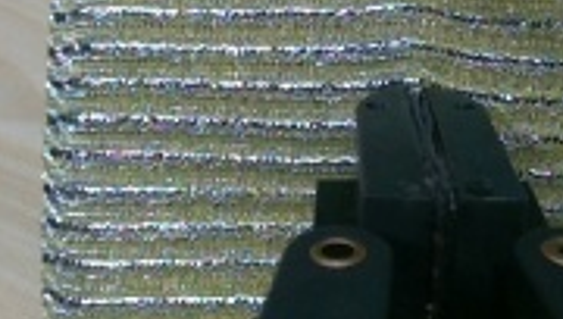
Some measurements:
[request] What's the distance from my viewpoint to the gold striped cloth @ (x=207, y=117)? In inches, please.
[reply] About 4.2 in.
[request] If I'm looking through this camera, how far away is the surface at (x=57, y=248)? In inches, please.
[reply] Somewhere near 4.3 in.
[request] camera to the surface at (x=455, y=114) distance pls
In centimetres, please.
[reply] The depth is 9.2 cm.
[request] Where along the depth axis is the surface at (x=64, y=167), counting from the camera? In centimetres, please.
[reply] 11.0 cm, roughly.
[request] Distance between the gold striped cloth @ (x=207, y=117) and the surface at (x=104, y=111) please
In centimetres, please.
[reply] Just about 1.6 cm.
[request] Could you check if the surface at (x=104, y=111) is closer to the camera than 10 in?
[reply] Yes
